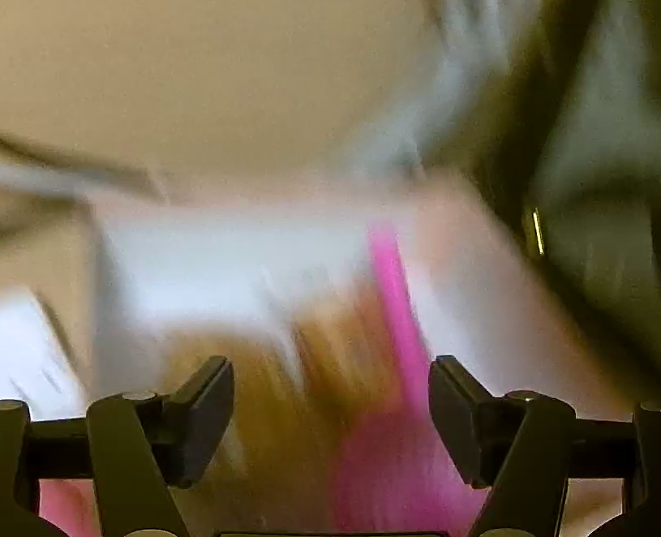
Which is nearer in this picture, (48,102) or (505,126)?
(48,102)

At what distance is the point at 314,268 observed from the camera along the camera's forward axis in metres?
0.31

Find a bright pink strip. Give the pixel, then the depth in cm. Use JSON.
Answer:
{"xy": [395, 311], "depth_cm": 28.9}

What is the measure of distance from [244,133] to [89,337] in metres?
0.15

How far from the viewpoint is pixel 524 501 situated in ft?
0.24

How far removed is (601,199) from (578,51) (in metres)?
0.08

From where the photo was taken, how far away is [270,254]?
30.0cm

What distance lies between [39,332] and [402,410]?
0.17m

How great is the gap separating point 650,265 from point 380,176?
0.17m

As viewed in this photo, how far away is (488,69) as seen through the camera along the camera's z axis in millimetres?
333

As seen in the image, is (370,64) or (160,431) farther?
(370,64)

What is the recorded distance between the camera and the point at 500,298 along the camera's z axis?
0.27m

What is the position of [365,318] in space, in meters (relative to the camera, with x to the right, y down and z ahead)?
(0.016, 0.023, 0.286)

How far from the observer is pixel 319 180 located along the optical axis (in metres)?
0.39

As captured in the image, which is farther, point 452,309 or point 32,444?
point 452,309

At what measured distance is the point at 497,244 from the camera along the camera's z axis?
1.016 feet

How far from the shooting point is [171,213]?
271 millimetres

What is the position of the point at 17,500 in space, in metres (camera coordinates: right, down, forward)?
(-0.041, 0.031, 0.069)
